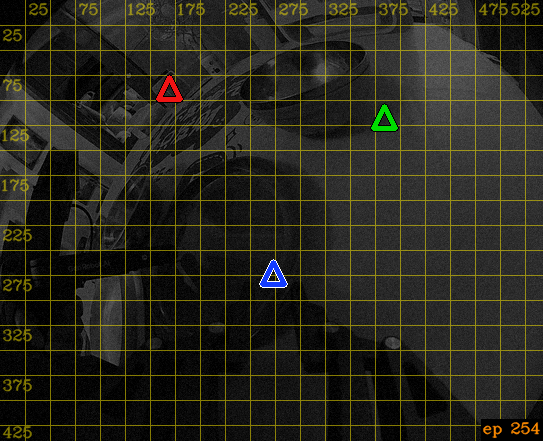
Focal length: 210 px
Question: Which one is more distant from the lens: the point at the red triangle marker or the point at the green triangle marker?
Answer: The point at the red triangle marker

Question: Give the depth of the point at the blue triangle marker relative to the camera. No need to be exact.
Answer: About 14 cm

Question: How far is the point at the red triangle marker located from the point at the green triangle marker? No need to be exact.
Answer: About 73 cm

